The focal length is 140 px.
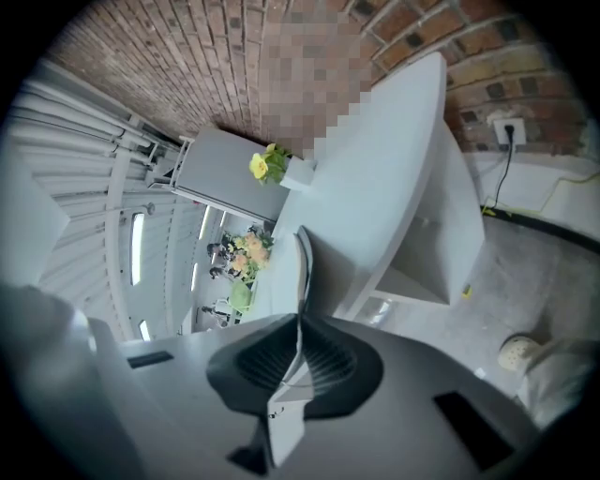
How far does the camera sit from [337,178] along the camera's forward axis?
217 millimetres

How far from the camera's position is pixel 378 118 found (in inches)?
5.93

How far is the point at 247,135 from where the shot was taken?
957 millimetres

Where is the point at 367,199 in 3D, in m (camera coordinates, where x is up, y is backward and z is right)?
(0.043, -0.134, 0.069)

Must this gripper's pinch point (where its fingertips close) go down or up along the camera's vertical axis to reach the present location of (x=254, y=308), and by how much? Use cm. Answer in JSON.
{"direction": "down", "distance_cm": 19.8}

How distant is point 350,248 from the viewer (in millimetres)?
137

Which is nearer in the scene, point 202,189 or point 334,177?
point 334,177

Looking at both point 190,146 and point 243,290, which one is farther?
point 190,146

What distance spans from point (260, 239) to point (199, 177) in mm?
841

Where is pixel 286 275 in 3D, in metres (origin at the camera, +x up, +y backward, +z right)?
(-0.059, -0.244, -0.025)

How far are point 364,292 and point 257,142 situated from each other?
1.364 metres

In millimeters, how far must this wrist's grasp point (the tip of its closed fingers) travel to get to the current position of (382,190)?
131

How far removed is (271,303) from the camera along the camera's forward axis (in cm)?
30.6

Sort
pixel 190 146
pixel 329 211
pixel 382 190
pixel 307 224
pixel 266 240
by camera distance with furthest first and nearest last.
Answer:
pixel 190 146
pixel 266 240
pixel 307 224
pixel 329 211
pixel 382 190

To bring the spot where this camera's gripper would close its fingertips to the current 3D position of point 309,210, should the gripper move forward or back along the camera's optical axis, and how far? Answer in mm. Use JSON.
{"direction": "forward", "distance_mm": 180}

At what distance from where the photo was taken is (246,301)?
61.7cm

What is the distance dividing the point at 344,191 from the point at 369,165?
0.048 m

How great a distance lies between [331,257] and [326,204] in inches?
3.88

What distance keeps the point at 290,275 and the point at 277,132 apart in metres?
0.965

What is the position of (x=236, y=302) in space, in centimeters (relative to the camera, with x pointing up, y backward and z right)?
(-26.8, -56.5, -28.0)

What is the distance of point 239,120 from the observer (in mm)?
744

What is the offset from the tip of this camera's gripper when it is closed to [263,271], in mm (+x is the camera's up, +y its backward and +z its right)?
(-68, -447, -140)

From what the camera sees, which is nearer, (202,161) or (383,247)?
(383,247)

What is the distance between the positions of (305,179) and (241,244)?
319mm

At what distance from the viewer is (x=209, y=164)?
856mm

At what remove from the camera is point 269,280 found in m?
0.396

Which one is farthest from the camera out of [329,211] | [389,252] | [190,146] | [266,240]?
[190,146]
